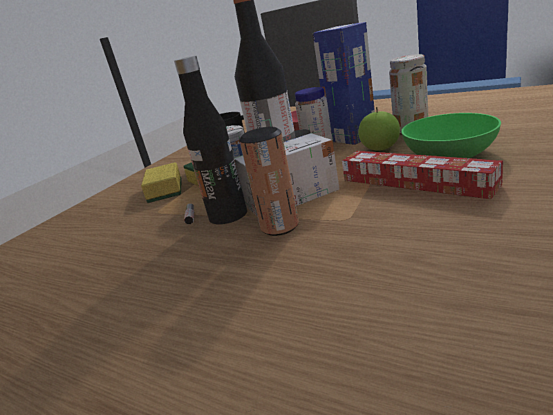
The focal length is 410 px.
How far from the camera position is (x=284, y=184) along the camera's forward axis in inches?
20.16

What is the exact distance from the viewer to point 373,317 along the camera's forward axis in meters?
0.37

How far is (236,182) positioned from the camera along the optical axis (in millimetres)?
593

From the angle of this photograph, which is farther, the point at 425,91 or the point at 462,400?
the point at 425,91

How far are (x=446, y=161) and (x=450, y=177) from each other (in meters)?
0.03

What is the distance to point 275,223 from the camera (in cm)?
52.7

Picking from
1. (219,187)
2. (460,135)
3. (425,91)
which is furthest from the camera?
(425,91)

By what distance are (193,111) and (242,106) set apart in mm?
115

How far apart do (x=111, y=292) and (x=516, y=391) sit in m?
0.42

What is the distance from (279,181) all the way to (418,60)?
1.373 ft

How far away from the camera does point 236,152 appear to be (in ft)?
2.24

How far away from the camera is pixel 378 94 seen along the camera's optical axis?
1959 millimetres

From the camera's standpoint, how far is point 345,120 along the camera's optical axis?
80.4 cm

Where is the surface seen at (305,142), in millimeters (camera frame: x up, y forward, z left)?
(98, 615, -43)

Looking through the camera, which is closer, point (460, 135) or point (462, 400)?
point (462, 400)

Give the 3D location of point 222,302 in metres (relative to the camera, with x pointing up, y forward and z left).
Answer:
(-0.100, 0.432, 0.056)

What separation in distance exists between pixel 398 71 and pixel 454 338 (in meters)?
0.56

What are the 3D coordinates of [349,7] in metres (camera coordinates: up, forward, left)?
(1.021, 2.103, -0.373)

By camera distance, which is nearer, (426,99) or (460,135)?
(460,135)

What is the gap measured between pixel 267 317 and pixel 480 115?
1.678 ft

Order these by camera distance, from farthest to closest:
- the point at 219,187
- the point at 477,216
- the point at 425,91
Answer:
the point at 425,91, the point at 219,187, the point at 477,216

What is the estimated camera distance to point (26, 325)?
1.527 feet

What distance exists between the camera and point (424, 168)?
21.96 inches
